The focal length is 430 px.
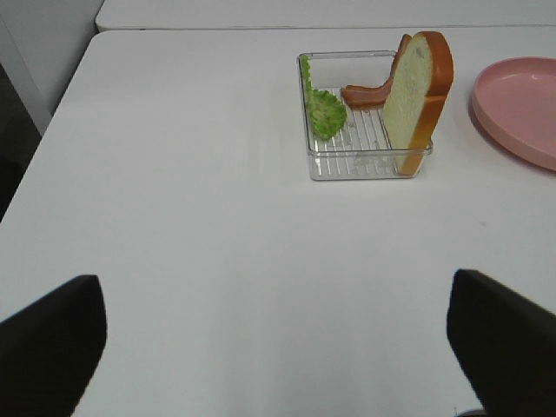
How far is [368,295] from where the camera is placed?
39.1cm

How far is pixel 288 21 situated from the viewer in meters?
0.72

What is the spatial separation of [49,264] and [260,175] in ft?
0.75

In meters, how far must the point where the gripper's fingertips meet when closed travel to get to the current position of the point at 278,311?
0.27

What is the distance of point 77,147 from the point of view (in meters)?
0.52

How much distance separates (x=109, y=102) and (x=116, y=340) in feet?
1.09

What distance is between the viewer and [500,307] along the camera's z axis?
97 mm

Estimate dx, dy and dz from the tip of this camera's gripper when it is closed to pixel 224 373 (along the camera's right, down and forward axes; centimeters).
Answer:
(-4.1, 11.6, 22.5)

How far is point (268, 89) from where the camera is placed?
597 millimetres

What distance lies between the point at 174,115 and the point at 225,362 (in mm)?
327

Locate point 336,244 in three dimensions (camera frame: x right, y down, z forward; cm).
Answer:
(6.0, 5.5, 42.9)

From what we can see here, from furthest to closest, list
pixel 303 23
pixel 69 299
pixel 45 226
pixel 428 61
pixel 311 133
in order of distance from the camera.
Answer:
pixel 303 23 → pixel 311 133 → pixel 45 226 → pixel 428 61 → pixel 69 299

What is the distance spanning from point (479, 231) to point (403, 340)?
0.493 feet

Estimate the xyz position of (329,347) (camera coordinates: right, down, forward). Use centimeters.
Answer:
(4.5, 13.2, 36.0)

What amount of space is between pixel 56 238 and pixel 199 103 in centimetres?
24.6

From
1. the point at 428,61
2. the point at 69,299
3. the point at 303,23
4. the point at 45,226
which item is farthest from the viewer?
the point at 303,23

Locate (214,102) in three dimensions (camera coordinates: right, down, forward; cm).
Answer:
(-8.3, -11.6, 57.6)

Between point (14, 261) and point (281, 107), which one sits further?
point (281, 107)

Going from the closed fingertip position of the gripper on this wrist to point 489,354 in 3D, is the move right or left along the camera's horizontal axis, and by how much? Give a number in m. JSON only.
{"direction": "right", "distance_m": 0.050}

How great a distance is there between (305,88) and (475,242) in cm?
26.3

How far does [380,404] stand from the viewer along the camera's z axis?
331mm

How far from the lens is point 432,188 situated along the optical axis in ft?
1.57

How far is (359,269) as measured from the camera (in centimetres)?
40.9

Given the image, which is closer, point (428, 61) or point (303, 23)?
point (428, 61)

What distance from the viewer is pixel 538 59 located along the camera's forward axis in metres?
0.59

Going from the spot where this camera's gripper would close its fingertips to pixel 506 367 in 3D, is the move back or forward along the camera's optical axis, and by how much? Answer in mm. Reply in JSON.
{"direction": "back", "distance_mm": 25}
